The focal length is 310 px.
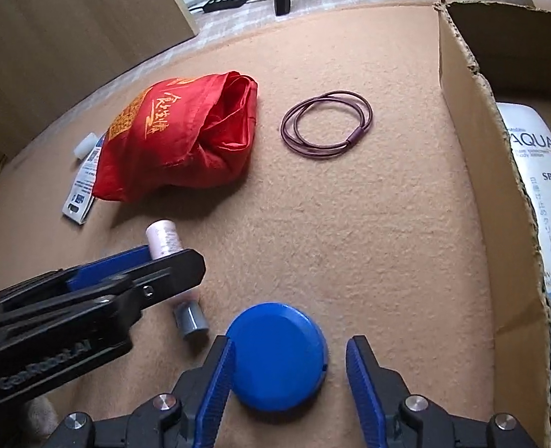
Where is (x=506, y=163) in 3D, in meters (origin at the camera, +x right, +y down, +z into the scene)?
(0.073, -0.022, 0.078)

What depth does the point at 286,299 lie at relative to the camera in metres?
0.149

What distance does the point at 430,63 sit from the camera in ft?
0.580

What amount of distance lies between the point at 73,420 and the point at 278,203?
143 mm

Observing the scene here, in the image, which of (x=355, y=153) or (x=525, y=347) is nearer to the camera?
(x=525, y=347)

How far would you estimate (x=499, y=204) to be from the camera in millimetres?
92

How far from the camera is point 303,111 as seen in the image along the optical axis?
193mm

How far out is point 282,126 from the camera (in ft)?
0.630

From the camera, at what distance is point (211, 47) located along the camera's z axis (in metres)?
0.283

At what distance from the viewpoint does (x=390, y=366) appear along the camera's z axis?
118 millimetres

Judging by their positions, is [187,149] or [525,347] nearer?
[525,347]

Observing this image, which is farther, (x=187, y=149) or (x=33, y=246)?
(x=33, y=246)

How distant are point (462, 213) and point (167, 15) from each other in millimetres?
371

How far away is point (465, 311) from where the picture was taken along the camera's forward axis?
0.114 meters

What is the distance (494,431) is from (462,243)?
93 millimetres

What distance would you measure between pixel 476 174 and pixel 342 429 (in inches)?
5.24

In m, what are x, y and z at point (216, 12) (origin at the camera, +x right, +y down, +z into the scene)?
(-0.080, -0.287, 0.340)
